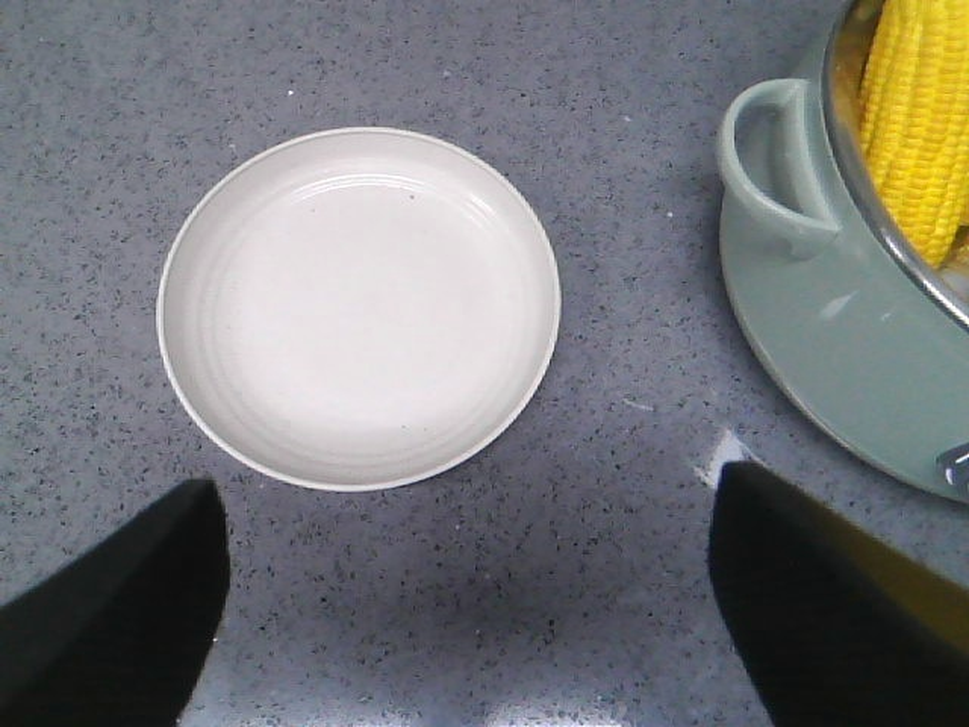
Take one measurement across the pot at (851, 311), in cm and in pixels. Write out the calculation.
Physical size ≈ 17.7 cm
Edges: (785, 79), (898, 477)
Size in pixels = √((898 − 785)² + (477 − 79)²) = 414 px
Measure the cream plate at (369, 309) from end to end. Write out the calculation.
Physical size ≈ 19.2 cm
Edges: (158, 309), (559, 309)
Size in pixels = 559 − 158 = 401 px
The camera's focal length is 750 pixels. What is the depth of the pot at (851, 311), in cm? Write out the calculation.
Distance from the camera = focal length × physical size / size in pixels = 750 × 17.7 / 414 = 32.1 cm
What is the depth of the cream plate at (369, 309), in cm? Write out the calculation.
Distance from the camera = focal length × physical size / size in pixels = 750 × 19.2 / 401 = 35.9 cm
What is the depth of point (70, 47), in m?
0.456
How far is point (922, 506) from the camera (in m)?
0.363
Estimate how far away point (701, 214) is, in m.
0.423
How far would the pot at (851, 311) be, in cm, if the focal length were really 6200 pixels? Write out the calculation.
Distance from the camera = focal length × physical size / size in pixels = 6200 × 17.7 / 414 = 265.1 cm
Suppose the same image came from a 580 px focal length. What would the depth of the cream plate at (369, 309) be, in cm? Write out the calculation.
Distance from the camera = focal length × physical size / size in pixels = 580 × 19.2 / 401 = 27.8 cm
